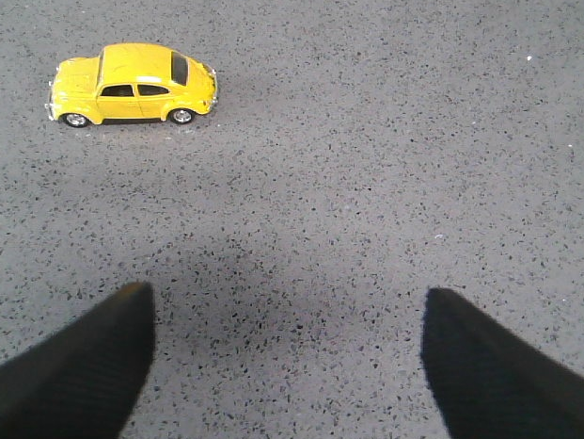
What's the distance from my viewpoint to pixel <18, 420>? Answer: approx. 2.4 inches
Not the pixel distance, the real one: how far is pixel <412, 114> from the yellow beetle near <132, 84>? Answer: approx. 7.6 inches
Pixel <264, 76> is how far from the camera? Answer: approx. 13.5 inches
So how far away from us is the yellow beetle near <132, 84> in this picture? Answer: approx. 11.4 inches
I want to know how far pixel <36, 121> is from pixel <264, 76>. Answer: approx. 6.3 inches
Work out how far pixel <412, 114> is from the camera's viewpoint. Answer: approx. 13.2 inches
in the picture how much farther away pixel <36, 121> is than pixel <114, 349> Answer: approx. 8.7 inches
